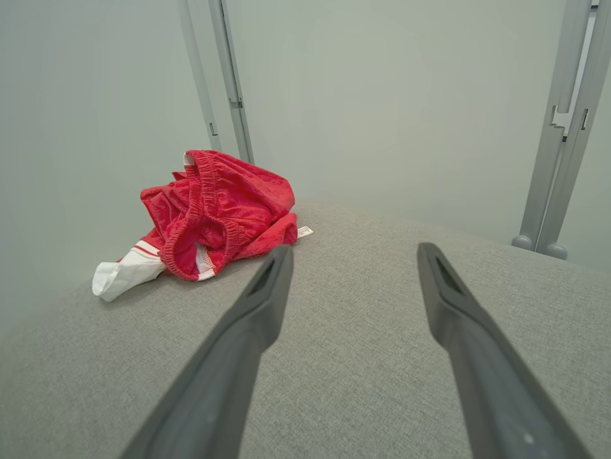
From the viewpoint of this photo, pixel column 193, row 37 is 32.7 in away.
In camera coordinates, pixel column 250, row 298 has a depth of 3.5 in.
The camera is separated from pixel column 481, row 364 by 2.4 in.
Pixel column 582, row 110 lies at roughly 18.4 in from the camera.
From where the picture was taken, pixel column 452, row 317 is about 3.0 in away.
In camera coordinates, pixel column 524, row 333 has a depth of 9.3 in.
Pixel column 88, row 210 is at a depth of 30.7 in.
